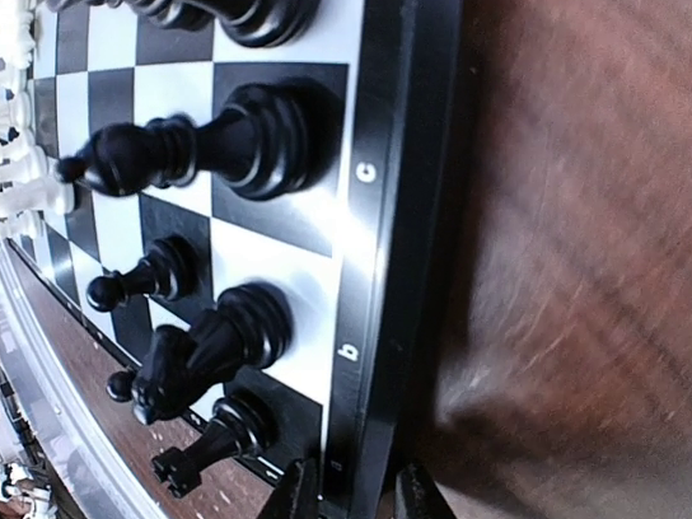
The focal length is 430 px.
Which one is more in the foreground, the spot at (290, 400) or the spot at (575, 424)?
[A] the spot at (290, 400) [B] the spot at (575, 424)
[B]
The spot at (290, 400) is how far from the spot at (532, 491)?
[A] 6.0cm [B] 9.1cm
[A]
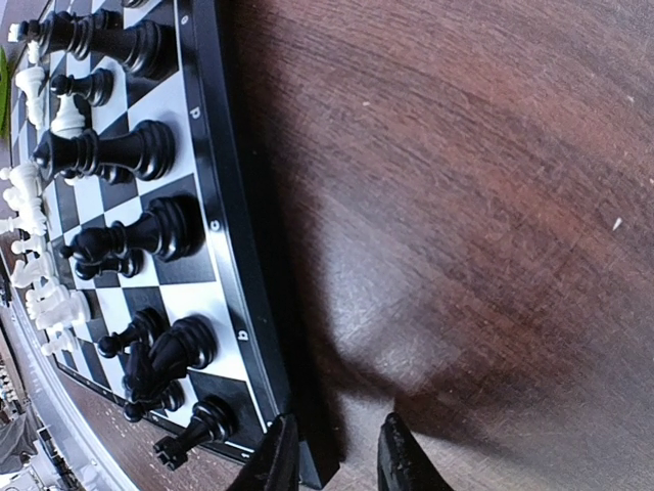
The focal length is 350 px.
The spot at (353, 71) is how far from the spot at (67, 263)?
[A] 44.3cm [B] 69.6cm [C] 28.2cm [D] 18.0cm
[D]
